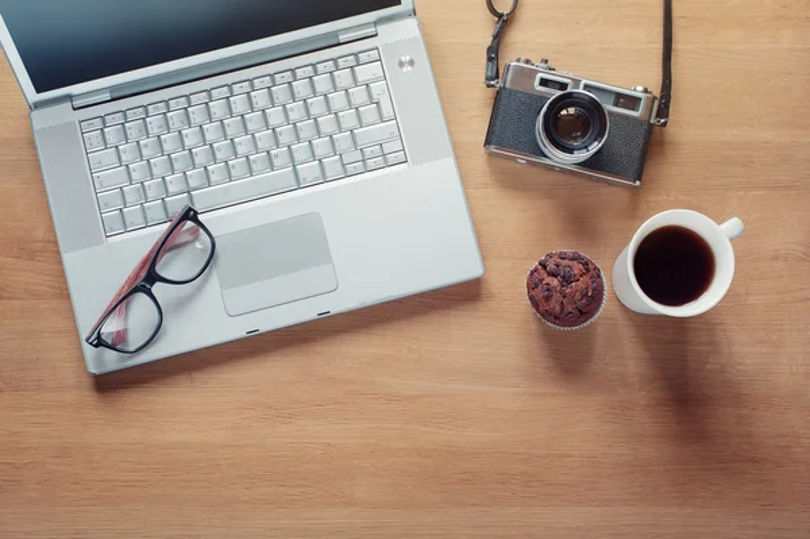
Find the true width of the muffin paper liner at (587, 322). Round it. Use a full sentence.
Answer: The true width of the muffin paper liner at (587, 322) is 7 cm.
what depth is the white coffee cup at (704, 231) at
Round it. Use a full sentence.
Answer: The range from the camera to the white coffee cup at (704, 231) is 94 cm.
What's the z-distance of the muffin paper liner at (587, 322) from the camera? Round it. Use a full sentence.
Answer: Seen from the camera, the muffin paper liner at (587, 322) lies at a depth of 100 cm.
